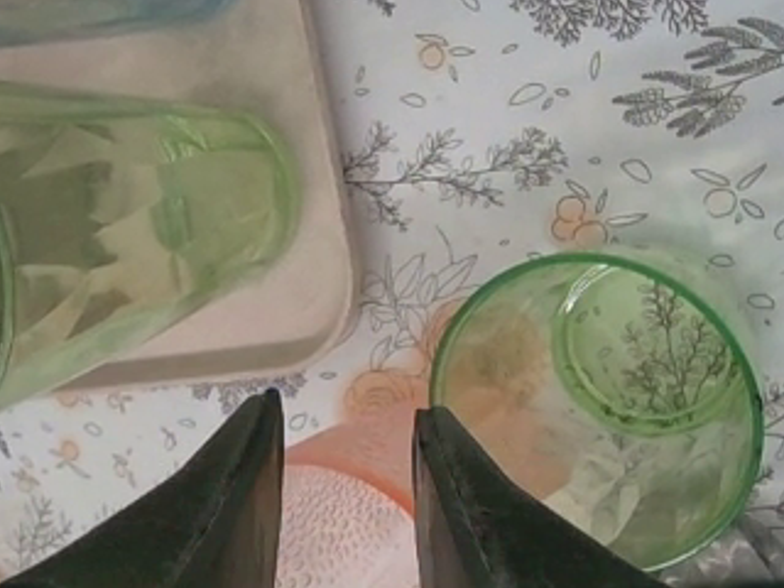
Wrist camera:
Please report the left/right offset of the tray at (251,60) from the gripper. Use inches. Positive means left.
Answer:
1.3
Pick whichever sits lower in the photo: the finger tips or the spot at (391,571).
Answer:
the spot at (391,571)
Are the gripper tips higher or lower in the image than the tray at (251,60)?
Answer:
lower
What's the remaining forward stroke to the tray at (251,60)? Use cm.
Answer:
18.2
